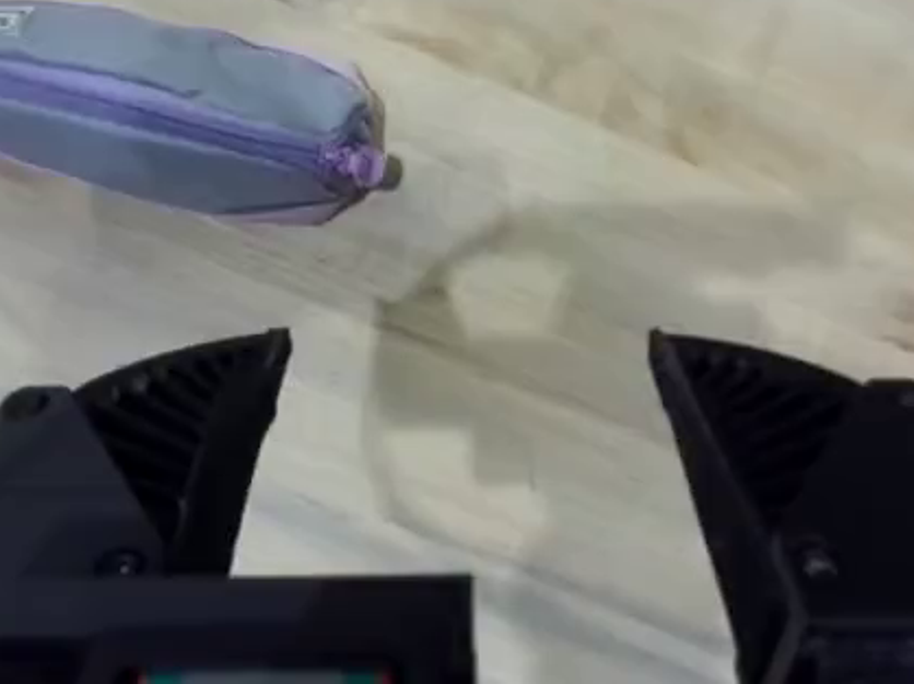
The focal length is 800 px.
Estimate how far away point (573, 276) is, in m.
0.403
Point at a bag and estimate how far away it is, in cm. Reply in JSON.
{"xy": [197, 119], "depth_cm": 31.1}
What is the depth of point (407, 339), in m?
0.407
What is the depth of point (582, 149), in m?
0.399
